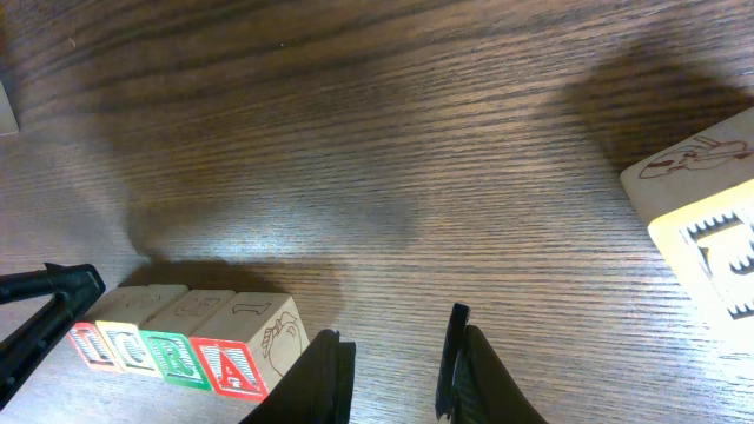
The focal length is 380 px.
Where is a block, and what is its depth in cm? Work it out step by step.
Position in the image: (250, 342)
Edges: (210, 382), (295, 306)
Size in pixels = √((295 − 210)² + (382 − 306)²) = 114 px
Actual size ≈ 4.4 cm
Depth = focal length × actual size ÷ size in pixels = 380 × 4.4 ÷ 114 = 14.7 cm
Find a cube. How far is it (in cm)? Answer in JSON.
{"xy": [130, 313], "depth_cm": 17.0}
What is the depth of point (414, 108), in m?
0.110
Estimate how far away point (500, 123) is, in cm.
10.2
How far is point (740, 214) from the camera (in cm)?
6.5
